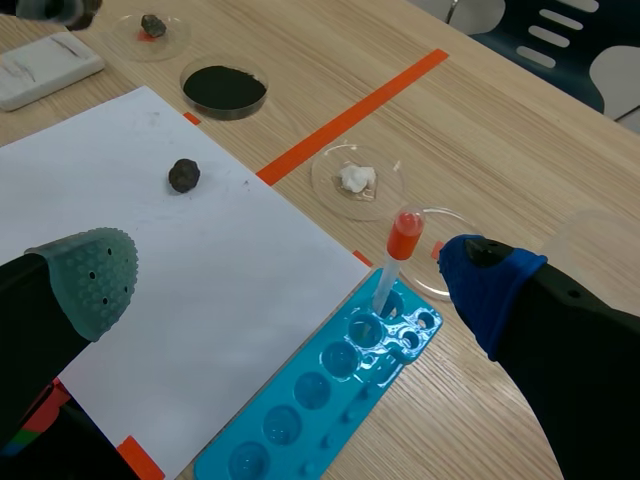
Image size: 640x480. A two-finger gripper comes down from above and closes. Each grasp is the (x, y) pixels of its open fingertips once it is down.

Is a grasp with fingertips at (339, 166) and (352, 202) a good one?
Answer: Yes

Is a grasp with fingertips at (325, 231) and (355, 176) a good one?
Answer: No

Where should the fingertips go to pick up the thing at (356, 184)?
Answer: [[340, 200], [371, 163]]

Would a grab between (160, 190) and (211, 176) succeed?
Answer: Yes

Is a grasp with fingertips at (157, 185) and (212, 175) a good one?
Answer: Yes

